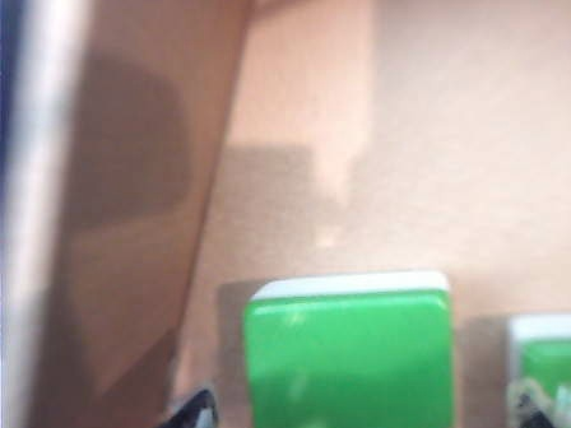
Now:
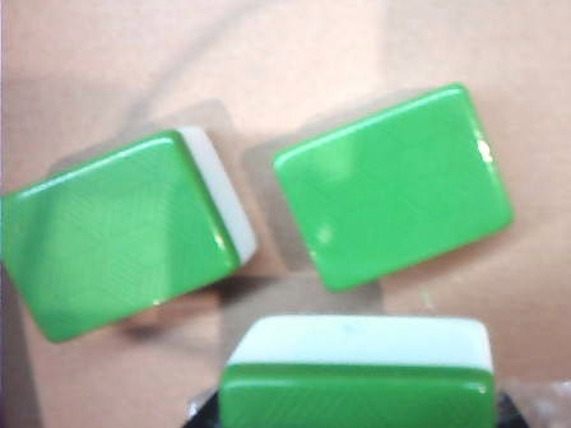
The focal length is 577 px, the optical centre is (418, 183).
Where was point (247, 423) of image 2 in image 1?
moved
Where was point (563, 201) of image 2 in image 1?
out of view
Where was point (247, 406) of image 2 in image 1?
moved
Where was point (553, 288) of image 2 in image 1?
out of view
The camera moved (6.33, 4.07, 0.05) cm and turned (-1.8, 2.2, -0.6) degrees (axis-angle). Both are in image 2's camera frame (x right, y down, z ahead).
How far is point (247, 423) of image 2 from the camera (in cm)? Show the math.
Match in image 1: it moved, so can't triangulate
Estimated depth ≈ 8.5 cm
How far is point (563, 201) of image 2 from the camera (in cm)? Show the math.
Match in image 1: out of view, so can't triangulate
Estimated depth ≈ 14.5 cm
